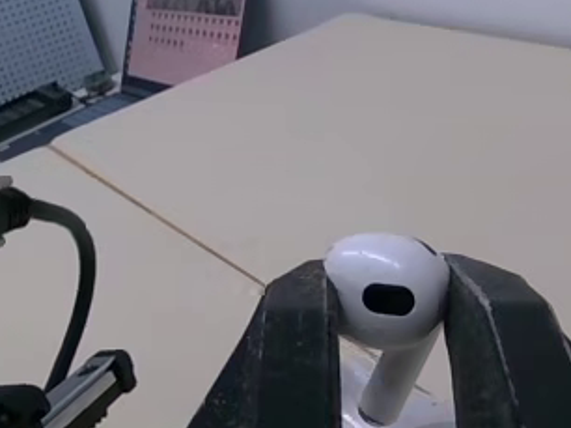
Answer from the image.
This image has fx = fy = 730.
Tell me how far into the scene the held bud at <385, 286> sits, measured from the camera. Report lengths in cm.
9.4 centimeters.
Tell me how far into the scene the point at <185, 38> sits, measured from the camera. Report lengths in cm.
103.8 centimeters.
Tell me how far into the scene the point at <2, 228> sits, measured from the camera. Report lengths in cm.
18.6 centimeters.
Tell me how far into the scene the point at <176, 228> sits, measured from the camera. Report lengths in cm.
53.2 centimeters.
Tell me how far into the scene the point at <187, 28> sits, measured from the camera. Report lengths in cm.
103.4 centimeters.
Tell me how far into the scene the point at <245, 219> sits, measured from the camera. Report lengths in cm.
51.9 centimeters.
